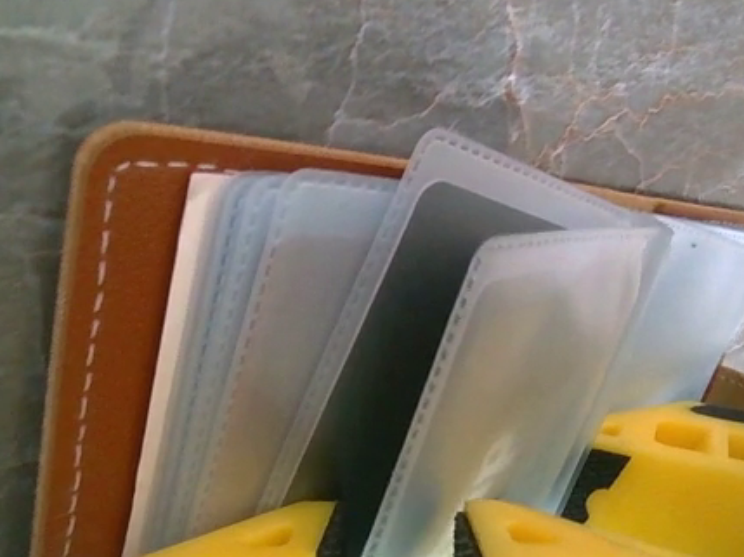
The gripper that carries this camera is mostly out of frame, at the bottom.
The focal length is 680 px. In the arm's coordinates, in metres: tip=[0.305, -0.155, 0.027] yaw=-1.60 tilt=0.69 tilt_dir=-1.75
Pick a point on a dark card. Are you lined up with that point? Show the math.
Dark card: pixel (425, 294)
Going straight down, the gripper lands at: (399, 530)
Gap right in the image ≈ 0.007 m
Gap up in the image ≈ 0.033 m
Image right, in the arm's axes = (cos(yaw), sin(yaw)) = (cos(-1.60), sin(-1.60)) = (-0.029, -1.000)
Image up, in the arm's axes = (-sin(yaw), cos(yaw)) = (1.000, -0.029)
Move = gap right × image right + gap up × image up = 0.007 × (-0.029, -1.000) + 0.033 × (1.000, -0.029) = (0.033, -0.008) m
Goal = tip + move = (0.305, -0.155) + (0.033, -0.008) = (0.338, -0.163) m
Length of the move = √(0.033² + (-0.008)²) = 0.034 m
Lined up (within 0.02 m)? 0.034 ≥ 0.02, so no
